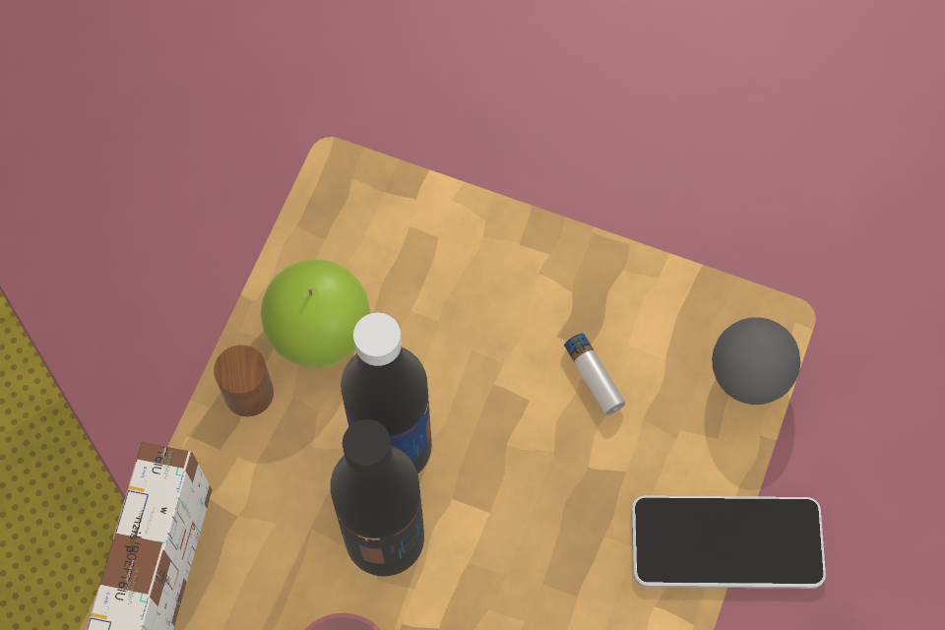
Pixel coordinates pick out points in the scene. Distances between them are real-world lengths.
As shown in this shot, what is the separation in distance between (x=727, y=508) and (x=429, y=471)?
0.227m

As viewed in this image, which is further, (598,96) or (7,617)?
(7,617)

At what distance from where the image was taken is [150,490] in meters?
1.125

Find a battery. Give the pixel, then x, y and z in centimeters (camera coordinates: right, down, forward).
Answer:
[595, 374], at (9.4, 4.6, 124.3)

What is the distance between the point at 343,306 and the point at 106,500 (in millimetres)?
1069

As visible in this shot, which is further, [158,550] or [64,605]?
[64,605]

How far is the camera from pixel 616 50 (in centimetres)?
137.5

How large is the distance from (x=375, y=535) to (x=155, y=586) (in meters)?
0.157

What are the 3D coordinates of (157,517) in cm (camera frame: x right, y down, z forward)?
(-21.9, 14.0, 111.8)

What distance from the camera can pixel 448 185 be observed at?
1.325 metres

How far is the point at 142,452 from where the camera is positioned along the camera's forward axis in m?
1.136

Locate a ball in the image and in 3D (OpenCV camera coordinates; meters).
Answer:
(756, 360), at (0.211, 0.034, 1.198)

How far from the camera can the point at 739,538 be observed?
1.204 metres

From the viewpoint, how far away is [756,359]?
47.18 inches

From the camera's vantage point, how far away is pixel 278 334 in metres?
1.211

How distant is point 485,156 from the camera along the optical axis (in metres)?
1.336

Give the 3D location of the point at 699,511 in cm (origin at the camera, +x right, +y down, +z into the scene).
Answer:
(17.1, 14.8, 121.2)

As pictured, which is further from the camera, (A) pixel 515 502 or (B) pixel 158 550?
(A) pixel 515 502

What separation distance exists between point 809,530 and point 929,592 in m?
0.099
